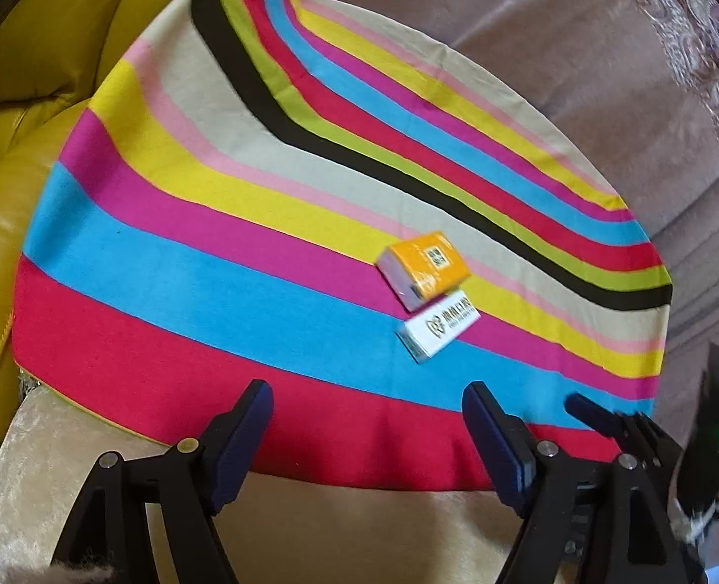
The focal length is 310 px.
### How much more depth does the surface at [483, 207] have than the surface at [299, 457]? No need to be exact.
25 centimeters

### How far does the surface at [533, 482] lie from the point of view of this shot? No need to be exact.
6 centimeters

### Note to self: check how much farther the surface at [561, 112] is from the camera than the surface at [163, 404]. No need to be exact.
31 centimeters

### please estimate depth for the surface at [538, 428]
No need to be exact.
24 centimeters

### How far are the surface at [299, 457] and the surface at [533, 482] from each other? No need to be exact.
13 centimeters

### How far is the surface at [226, 497] from me, looking through this camera? No need to be exact.
6 centimeters

### Calculate the distance from the surface at [561, 112] to the surface at [226, 497]. No need to be exact.
74 centimeters

